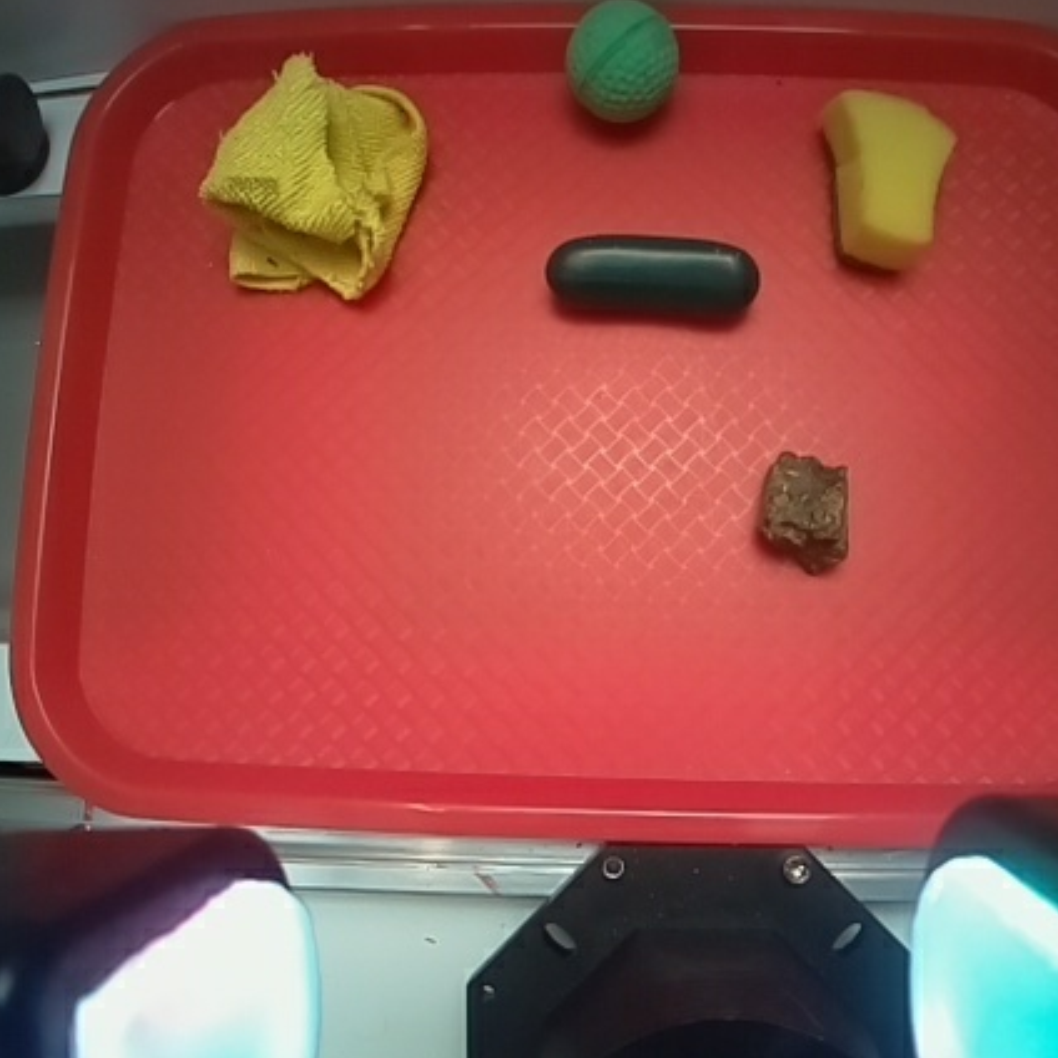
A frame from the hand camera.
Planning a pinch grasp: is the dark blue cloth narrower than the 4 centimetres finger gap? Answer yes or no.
No dark blue cloth in this image

